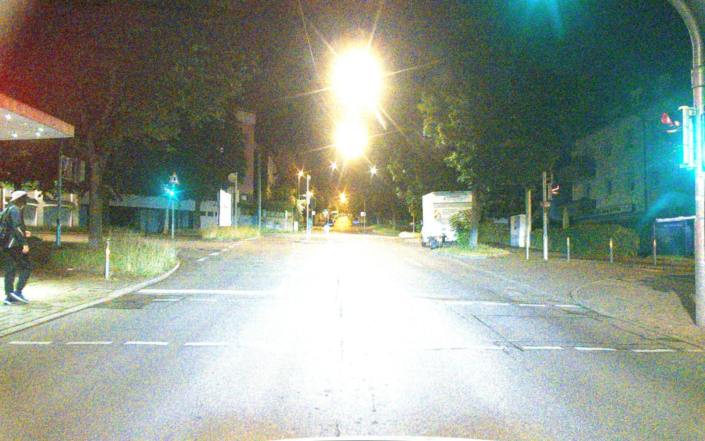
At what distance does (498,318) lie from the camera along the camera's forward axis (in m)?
9.50

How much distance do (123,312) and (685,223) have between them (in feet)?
104

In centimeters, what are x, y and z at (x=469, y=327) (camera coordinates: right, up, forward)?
(164, -155, 873)

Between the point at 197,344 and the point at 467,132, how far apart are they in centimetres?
2483

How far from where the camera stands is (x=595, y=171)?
144 ft

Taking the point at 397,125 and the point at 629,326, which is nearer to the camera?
the point at 629,326

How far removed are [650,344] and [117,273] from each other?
12.0 metres

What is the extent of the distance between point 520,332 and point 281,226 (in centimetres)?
6453

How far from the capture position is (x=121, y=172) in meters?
42.3

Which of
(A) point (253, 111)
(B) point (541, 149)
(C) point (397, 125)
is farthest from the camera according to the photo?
(A) point (253, 111)

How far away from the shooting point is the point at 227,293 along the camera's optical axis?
12340 millimetres

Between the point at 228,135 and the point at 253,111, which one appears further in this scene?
the point at 253,111

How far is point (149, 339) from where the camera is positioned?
7.58m

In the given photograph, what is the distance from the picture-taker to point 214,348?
7119 mm

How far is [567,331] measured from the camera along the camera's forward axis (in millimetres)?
8507

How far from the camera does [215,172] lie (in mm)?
47891

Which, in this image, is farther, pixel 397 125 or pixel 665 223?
pixel 397 125

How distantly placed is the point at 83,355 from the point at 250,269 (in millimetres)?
11597

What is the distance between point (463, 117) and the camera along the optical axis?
25745 mm

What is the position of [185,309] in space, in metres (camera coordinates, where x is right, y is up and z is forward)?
(-2.96, -1.50, 10.16)

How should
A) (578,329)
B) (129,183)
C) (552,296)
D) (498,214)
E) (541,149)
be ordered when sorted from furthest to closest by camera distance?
(498,214), (129,183), (541,149), (552,296), (578,329)

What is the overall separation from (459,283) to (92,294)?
8.73m

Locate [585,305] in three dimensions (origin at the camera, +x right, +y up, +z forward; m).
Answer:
(4.35, -1.61, 11.32)
